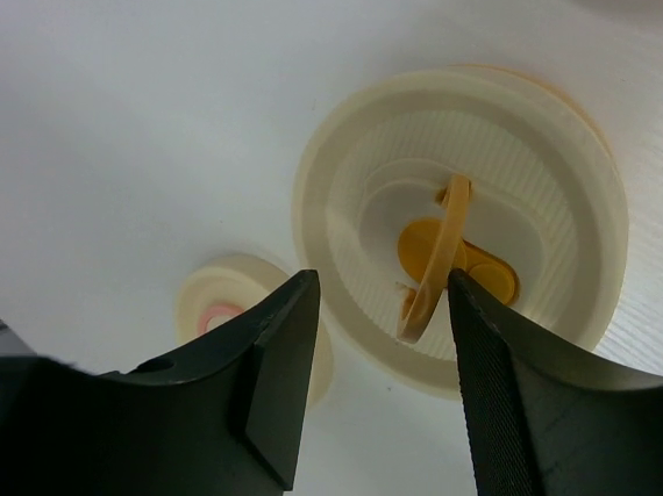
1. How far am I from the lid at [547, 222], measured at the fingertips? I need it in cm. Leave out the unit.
5.5
